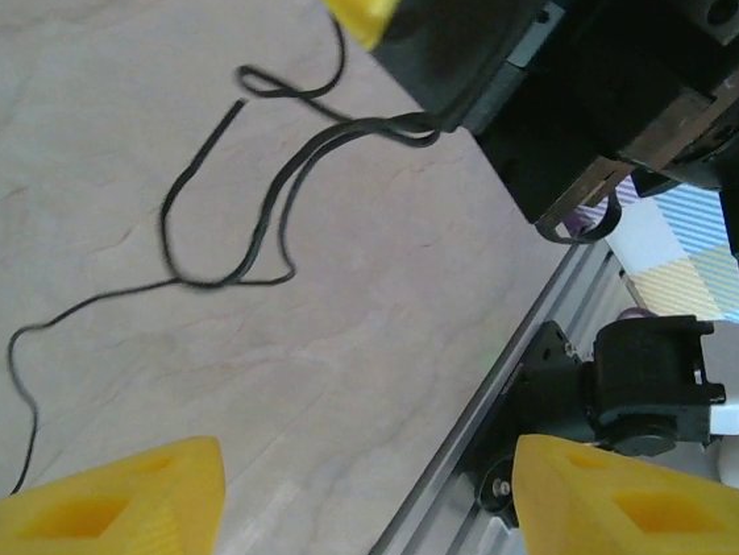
<question>depth of the point at [701, 522]
Give it in centimeters. Just the number.</question>
<answer>6.5</answer>
<question>Check which of the point at [709, 268] and the point at [343, 483] is farther from the camera.</question>
<answer>point at [709, 268]</answer>
<question>Pick the farther one: the point at [526, 177] or the point at [698, 237].</question>
<answer>point at [698, 237]</answer>
